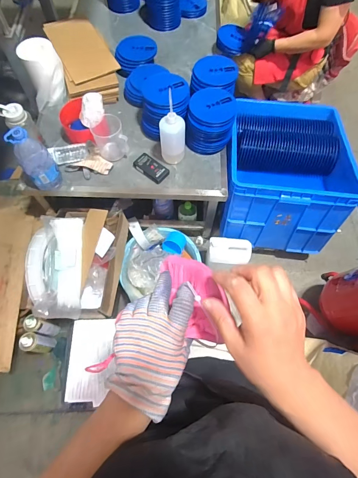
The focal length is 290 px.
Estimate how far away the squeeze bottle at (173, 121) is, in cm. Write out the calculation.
Opposite edges: (170, 88), (170, 165)
Actual size: about 27.9 cm
Size in pixels = 165 - 88 = 77 px
Distance from the camera = focal length * actual size / size in pixels = 290 * 27.9 / 77 = 105.1 cm
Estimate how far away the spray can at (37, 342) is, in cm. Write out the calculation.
Opposite edges: (18, 341), (56, 344)
Actual size: about 14.3 cm
Size in pixels = sqrt((56 - 18)^2 + (344 - 341)^2) = 38 px
Distance from the camera = focal length * actual size / size in pixels = 290 * 14.3 / 38 = 109.1 cm
